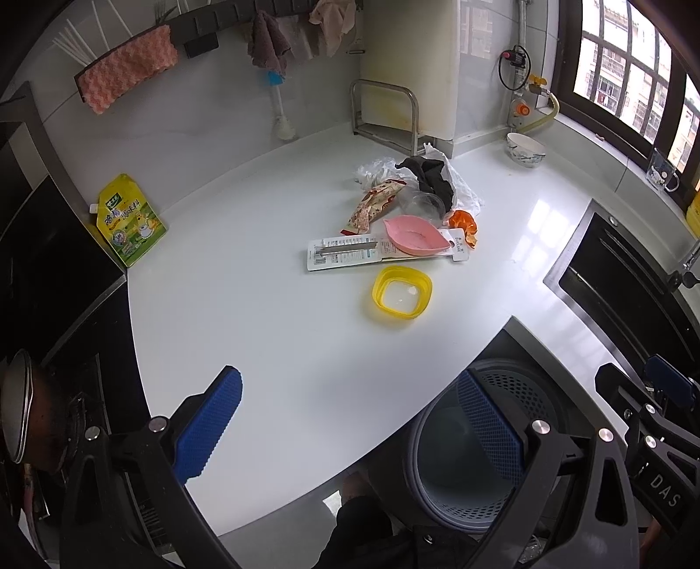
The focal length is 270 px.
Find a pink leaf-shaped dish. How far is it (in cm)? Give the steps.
Pixel: (414, 236)
Edge pixels: (388, 235), (442, 235)
Apparent size = 442 − 388 = 54 px
Physical size ≈ 7.5 cm
Depth = focal length × physical size / apparent size = 270 × 7.5 / 54 = 37.5 cm
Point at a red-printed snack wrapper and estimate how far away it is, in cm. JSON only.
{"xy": [375, 202], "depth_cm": 39.8}
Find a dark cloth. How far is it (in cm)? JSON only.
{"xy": [428, 170], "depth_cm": 37.7}
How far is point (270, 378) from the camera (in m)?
0.294
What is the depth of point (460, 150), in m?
0.535
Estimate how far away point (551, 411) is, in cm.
30.5
